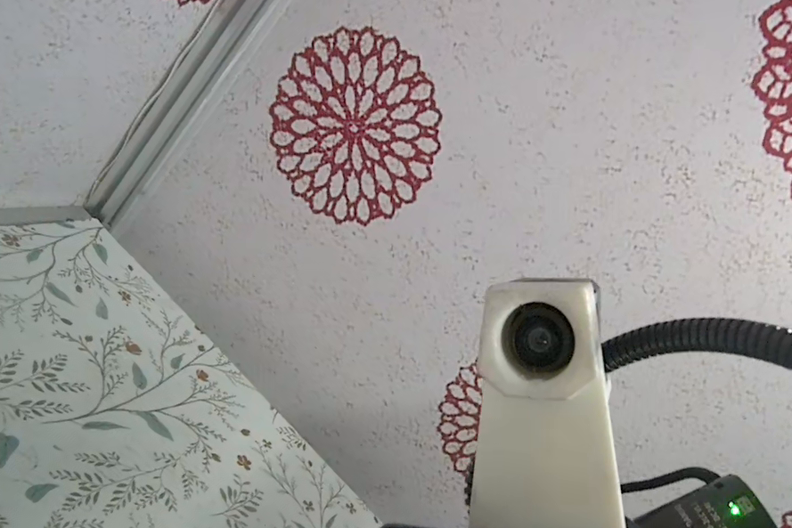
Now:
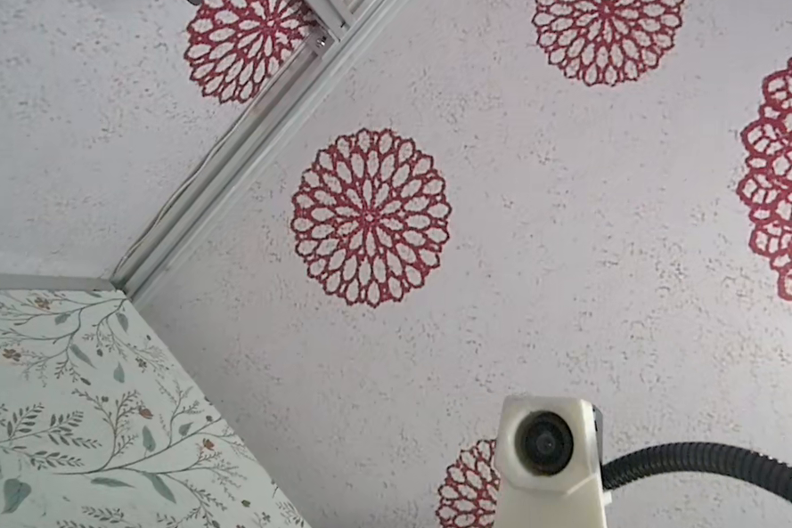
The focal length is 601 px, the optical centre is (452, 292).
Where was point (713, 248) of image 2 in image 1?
[723, 150]
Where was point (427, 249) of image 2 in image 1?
[417, 161]
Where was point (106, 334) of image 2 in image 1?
[84, 268]
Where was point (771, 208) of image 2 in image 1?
[789, 103]
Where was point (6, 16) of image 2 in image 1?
out of view
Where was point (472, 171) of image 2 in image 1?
[463, 72]
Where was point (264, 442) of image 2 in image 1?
[260, 366]
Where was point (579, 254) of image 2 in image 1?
[580, 161]
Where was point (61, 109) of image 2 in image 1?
out of view
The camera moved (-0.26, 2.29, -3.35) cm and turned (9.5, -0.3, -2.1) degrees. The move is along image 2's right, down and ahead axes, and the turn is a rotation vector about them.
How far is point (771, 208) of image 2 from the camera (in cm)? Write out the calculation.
Same point in image 1: (789, 103)
Lens distortion: small, but non-square pixels can throw off triangulation
Depth ~ 66.8 cm
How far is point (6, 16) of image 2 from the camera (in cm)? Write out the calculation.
Same point in image 1: out of view, so can't triangulate
Depth ~ 45.6 cm
